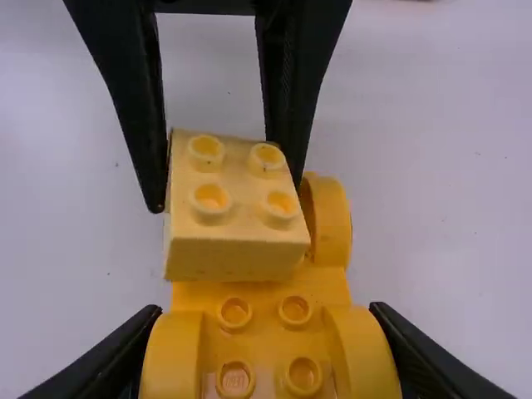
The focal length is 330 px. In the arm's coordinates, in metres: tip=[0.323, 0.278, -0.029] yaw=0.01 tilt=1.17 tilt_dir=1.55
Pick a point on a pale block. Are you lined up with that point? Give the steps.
Pale block: pixel (236, 208)
Spot straight below the gripper: (269, 322)
Error right in the picture ≈ -0.011 m
Error up in the picture ≈ 0.014 m
Picture right, in the arm's axes = (cos(yaw), sin(yaw)) = (cos(0.01), sin(0.01)) = (1.000, 0.010)
Picture up, in the arm's axes = (-sin(yaw), cos(yaw)) = (-0.010, 1.000)
Move = error right * picture right + error up * picture up = -0.011 * (1.000, 0.010) + 0.014 * (-0.010, 1.000) = (-0.011, 0.014) m
Target = tip + move = (0.323, 0.278) + (-0.011, 0.014) = (0.312, 0.292) m
Distance to move = sqrt((-0.011)^2 + 0.014^2) = 0.018 m
Lined up (within 0.02 m)? 0.018 < 0.02, so yes
